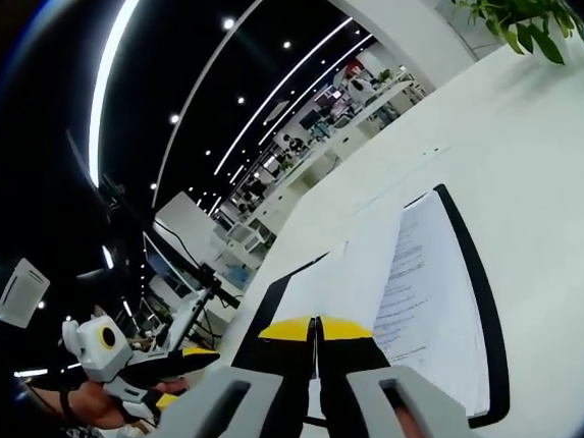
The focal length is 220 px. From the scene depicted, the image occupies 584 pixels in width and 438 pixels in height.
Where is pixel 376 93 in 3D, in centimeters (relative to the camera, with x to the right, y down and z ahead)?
(167.9, -262.4, 365.0)

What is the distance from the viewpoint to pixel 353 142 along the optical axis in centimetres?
215.6

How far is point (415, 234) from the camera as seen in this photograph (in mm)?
246

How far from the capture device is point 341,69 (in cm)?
543.5

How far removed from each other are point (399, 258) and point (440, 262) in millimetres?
66

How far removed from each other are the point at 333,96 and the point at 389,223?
5.113 metres

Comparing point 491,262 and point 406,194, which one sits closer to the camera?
point 491,262

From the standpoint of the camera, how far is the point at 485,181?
194 millimetres

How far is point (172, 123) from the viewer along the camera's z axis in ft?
8.925

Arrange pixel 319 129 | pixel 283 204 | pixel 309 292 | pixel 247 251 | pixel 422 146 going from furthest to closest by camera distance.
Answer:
1. pixel 319 129
2. pixel 247 251
3. pixel 283 204
4. pixel 422 146
5. pixel 309 292

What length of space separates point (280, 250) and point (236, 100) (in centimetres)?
439.2

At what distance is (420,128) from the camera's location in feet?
1.700

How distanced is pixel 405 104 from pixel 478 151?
4786mm

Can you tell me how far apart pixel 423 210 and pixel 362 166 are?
1.581 feet

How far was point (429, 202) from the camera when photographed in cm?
26.8

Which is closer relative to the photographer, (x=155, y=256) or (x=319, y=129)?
(x=155, y=256)

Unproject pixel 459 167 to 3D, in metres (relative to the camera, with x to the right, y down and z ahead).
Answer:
(0.265, -0.086, 0.262)

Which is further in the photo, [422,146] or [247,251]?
[247,251]

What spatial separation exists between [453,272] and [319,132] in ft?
18.026

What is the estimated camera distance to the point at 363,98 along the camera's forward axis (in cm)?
373.2

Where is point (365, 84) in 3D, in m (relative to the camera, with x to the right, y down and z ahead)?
(1.427, -2.779, 3.588)

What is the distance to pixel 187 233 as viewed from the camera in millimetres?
4333

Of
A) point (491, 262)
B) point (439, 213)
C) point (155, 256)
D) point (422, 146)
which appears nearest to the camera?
point (491, 262)
